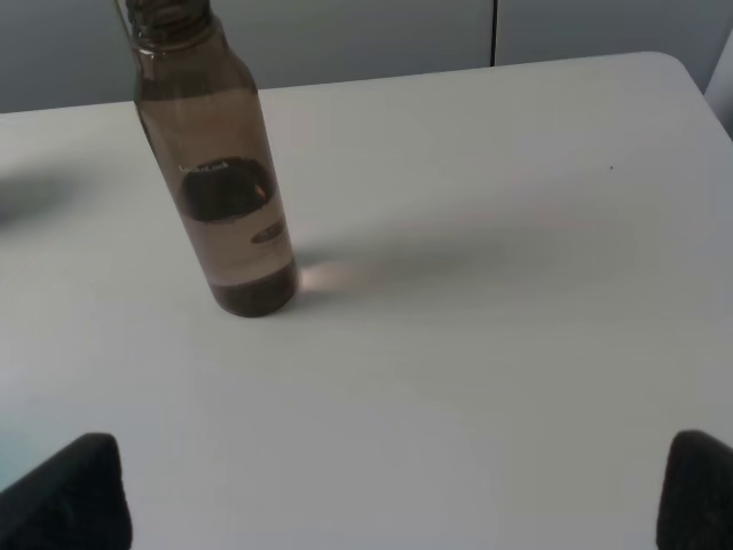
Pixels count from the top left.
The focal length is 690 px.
From the camera, how far is the bottle located at 223,185?
A) 122 cm
B) 69 cm
C) 22 cm
D) 39 cm
Answer:
D) 39 cm
So is the spot at pixel 491,351 further from the camera than 20 cm, would you say?
A) Yes
B) No
Answer:
A) Yes
does the spot at pixel 383,222 sit closer to the lens than the spot at pixel 477,484 does
A) Yes
B) No
Answer:
B) No
Work out how far the spot at pixel 353,369 is from the camera's viewpoint.
A) 117 cm
B) 27 cm
C) 72 cm
D) 44 cm
Answer:
D) 44 cm
What's the distance to the spot at pixel 32,364 from the camera position?
A) 101 cm
B) 21 cm
C) 10 cm
D) 47 cm
Answer:
D) 47 cm
For the spot at pixel 146,276 and the spot at pixel 134,455, whose distance to the camera is larger?
A) the spot at pixel 134,455
B) the spot at pixel 146,276
Answer:
B) the spot at pixel 146,276
